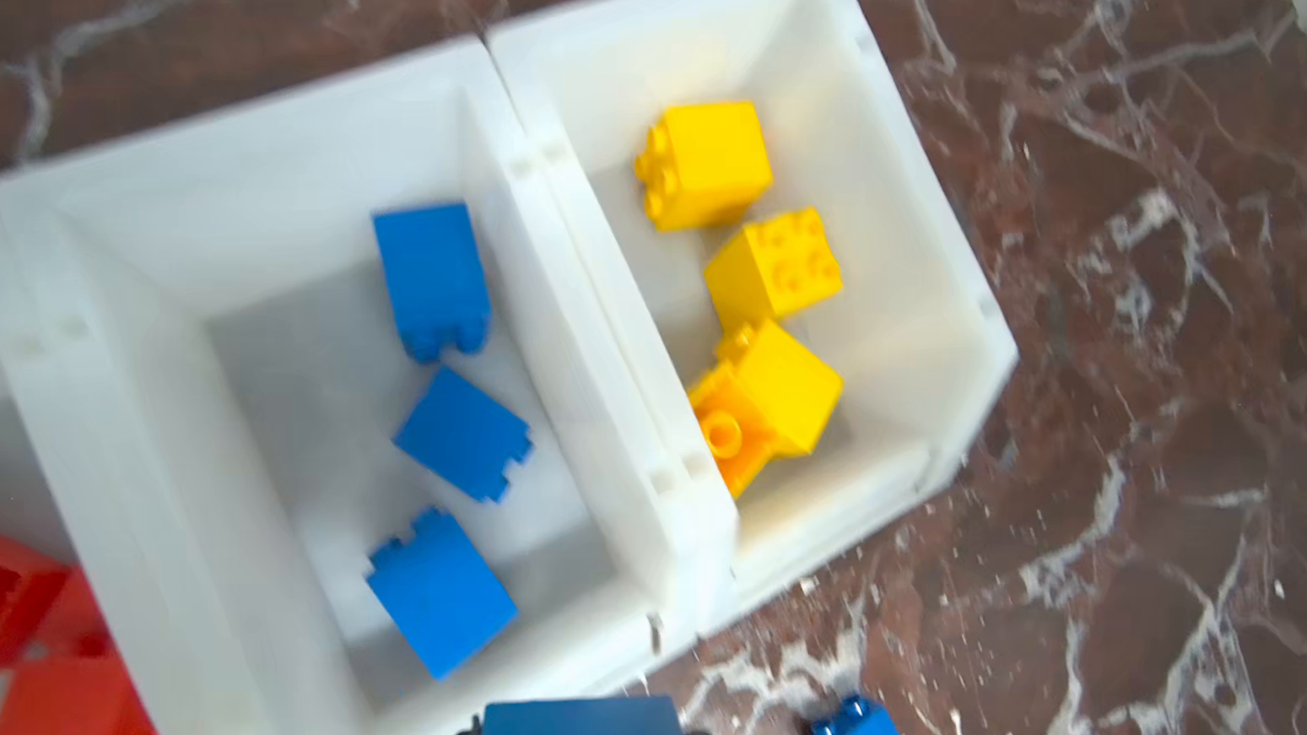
From the middle of the image, which direction, left or right, should a sideways sweep go so that it meets the blue brick near (424,240) on its way to the border? -> Left
If the robot turns its camera a little to the right, does the blue brick near (424,240) move toward the middle of the view? -> No
